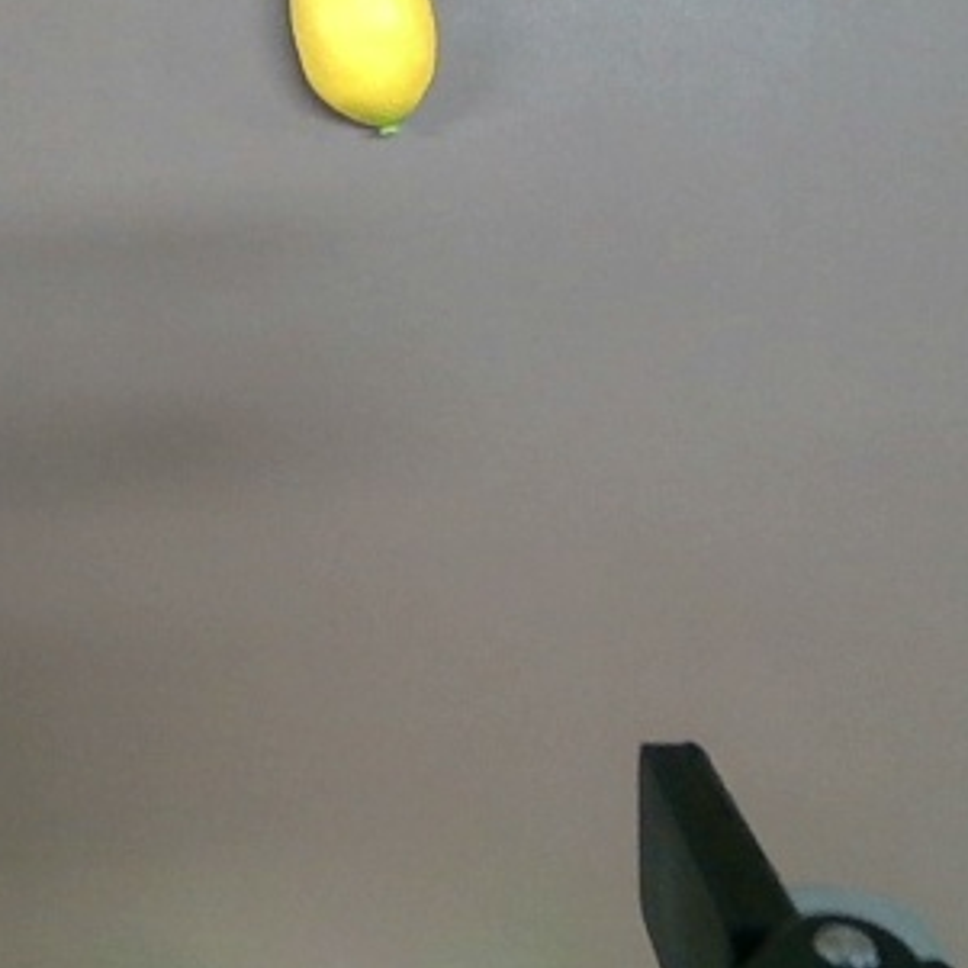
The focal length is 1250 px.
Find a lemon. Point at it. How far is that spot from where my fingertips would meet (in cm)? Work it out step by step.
Where the fingertips would meet: at (276, 763), depth ~ 16.4 cm
Lemon: at (365, 27), depth ~ 53.6 cm
Ahead = object depth - fingertip depth = 53.6 - 16.4 = 37.2 cm
Right of the fingertips ~ 1.3 cm
Down from the fingertips ~ -18.2 cm
Distance = sqrt(ahead**2 + right**2 + down**2) = sqrt(37.2**2 + 1.3**2 + (-18.2)**2) = 41.4 cm
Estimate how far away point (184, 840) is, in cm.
68.1
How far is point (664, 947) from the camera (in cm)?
13.7
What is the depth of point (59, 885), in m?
0.688
